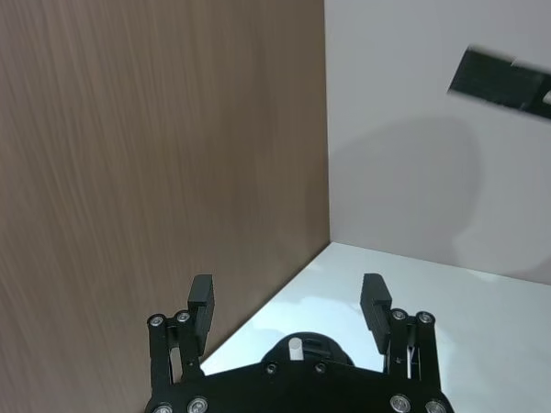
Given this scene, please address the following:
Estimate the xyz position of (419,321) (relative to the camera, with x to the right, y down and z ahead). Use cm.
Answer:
(5.9, 4.8, 14.8)

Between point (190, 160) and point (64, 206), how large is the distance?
0.145m

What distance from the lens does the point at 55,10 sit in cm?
26.8

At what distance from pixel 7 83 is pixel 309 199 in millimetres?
483

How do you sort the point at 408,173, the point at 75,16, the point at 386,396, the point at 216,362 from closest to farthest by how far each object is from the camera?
the point at 386,396 → the point at 75,16 → the point at 216,362 → the point at 408,173

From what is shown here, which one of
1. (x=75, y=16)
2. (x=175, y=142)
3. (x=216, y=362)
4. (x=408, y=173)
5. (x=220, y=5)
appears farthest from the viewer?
(x=408, y=173)

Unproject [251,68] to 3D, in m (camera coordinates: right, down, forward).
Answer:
(-0.031, -0.178, 0.468)

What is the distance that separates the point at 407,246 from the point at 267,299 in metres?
0.290

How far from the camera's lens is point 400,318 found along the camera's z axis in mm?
150

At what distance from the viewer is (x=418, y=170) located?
2.038 ft

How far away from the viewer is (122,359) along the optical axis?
1.176ft

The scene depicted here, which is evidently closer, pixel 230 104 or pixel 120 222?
pixel 120 222

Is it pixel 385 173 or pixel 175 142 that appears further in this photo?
pixel 385 173

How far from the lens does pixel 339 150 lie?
0.679 metres

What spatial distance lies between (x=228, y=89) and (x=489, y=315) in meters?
0.486

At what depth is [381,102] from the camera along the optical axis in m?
0.608

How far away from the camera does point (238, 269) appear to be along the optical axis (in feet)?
1.665

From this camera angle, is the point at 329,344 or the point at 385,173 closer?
the point at 329,344

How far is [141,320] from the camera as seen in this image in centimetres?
37.3

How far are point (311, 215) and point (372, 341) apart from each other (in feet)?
0.852

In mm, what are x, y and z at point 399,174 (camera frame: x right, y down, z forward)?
(220, -56, 639)

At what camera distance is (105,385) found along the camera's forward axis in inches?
13.56

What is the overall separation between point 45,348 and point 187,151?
226 mm
